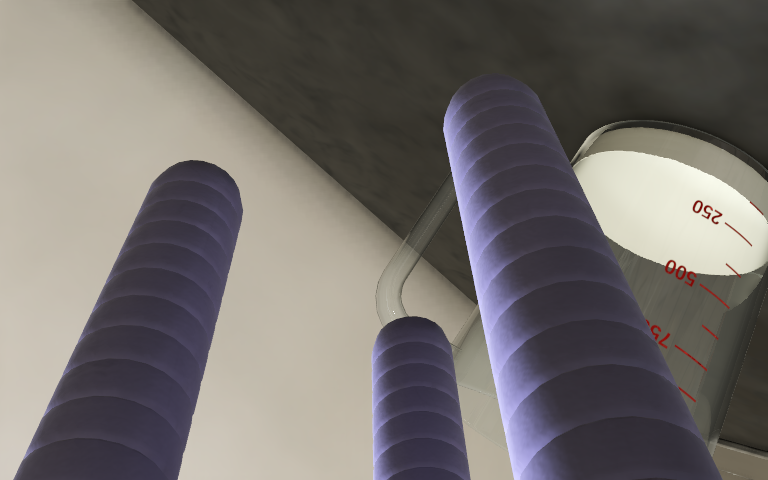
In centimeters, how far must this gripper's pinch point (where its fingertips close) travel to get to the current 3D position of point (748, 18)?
18.2

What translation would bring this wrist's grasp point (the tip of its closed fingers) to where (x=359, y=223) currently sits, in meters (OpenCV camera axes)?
(-0.018, -0.009, 0.483)

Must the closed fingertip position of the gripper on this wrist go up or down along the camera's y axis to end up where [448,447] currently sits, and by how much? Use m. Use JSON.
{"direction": "down", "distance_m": 0.041}

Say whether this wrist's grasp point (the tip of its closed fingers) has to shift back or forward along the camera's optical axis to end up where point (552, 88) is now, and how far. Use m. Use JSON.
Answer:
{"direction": "forward", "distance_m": 0.199}

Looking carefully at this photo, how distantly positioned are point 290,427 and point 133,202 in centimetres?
22.1

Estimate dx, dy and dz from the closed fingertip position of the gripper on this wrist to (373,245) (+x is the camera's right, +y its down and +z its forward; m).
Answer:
(-0.006, 0.010, 0.492)

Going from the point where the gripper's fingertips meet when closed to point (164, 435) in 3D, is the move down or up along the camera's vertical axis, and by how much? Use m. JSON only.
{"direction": "down", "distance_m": 0.027}

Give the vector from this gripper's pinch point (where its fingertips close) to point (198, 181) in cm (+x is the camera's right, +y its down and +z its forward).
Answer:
(-2.8, -0.5, -1.9)

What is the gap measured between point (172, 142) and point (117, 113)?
0.141ft

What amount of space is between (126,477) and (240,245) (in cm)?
50.0

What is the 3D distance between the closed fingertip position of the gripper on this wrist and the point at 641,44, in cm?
19.3

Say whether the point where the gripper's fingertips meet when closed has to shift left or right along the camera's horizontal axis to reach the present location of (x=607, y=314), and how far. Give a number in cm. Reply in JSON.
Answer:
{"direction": "right", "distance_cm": 2.5}

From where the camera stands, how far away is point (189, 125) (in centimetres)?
54.2

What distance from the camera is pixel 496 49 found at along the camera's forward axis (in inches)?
13.29

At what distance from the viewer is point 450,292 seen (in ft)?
2.231

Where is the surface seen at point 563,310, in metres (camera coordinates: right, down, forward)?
(0.017, 0.007, 0.070)

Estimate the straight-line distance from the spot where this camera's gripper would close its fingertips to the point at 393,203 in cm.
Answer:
43.8

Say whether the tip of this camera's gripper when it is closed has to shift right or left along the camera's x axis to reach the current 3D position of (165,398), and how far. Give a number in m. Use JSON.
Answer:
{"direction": "left", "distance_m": 0.022}

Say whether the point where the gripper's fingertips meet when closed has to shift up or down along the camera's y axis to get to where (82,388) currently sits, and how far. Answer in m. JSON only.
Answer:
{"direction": "down", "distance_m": 0.022}

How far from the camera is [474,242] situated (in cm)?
8.9
